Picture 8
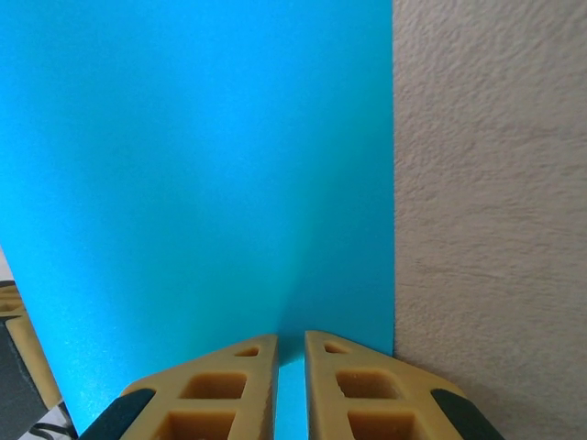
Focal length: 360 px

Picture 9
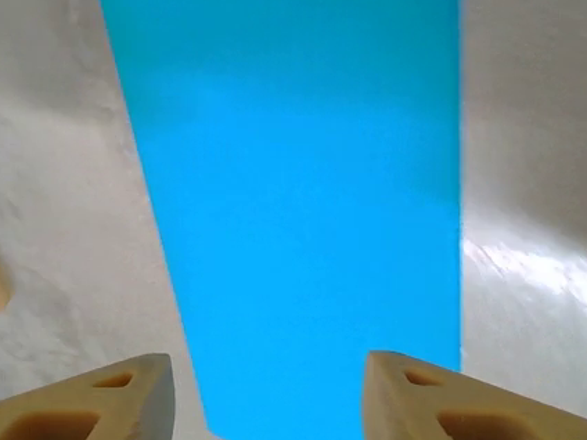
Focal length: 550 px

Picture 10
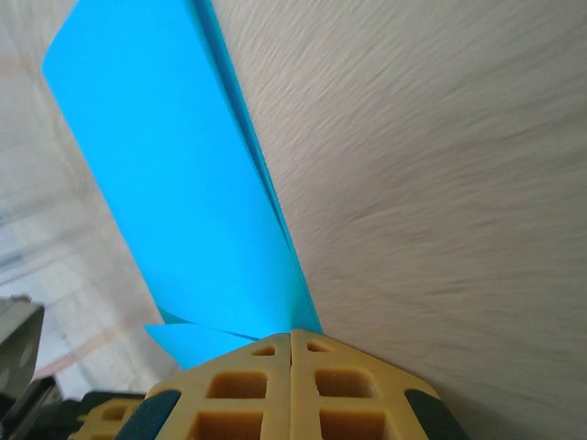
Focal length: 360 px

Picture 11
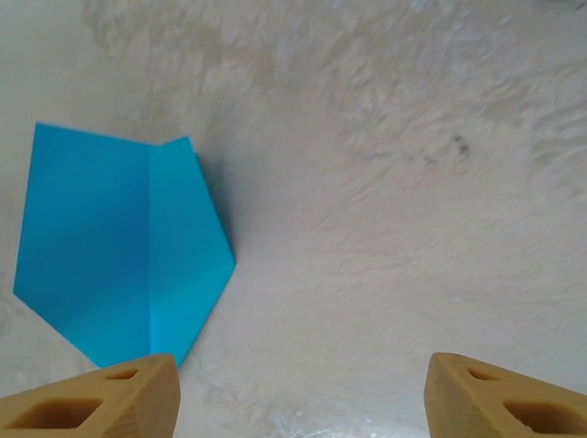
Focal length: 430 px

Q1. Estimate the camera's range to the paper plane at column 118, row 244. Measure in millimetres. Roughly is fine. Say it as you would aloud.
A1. Two hundred seventy-four millimetres

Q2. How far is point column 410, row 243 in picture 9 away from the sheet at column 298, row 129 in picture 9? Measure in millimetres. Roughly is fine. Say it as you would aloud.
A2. Thirty-seven millimetres

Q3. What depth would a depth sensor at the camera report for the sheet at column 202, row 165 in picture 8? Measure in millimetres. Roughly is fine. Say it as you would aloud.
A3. Eighty-one millimetres

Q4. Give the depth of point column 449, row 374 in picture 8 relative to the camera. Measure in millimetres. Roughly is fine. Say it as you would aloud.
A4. Seventy millimetres

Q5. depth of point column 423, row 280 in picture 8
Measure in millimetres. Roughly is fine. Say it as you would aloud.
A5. Sixty-five millimetres

